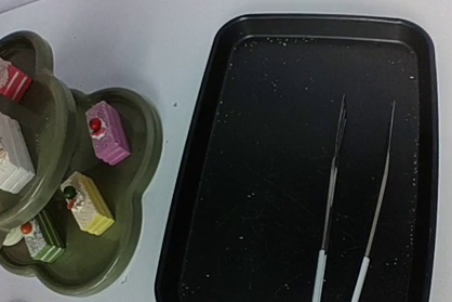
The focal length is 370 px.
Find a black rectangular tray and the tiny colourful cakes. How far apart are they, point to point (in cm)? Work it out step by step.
Black rectangular tray: pixel (208, 201), depth ≈ 36.6 cm
Tiny colourful cakes: pixel (108, 134), depth ≈ 37.4 cm
Gap across the image ≈ 13.1 cm
Depth gap = 37.4 − 36.6 = 0.8 cm
Straight-line distance = √(gap across the image² + depth gap²) = √(13.1² + 0.8²) = 13.1 cm
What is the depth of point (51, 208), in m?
0.404
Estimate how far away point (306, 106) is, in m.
0.372
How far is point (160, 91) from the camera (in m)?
0.422
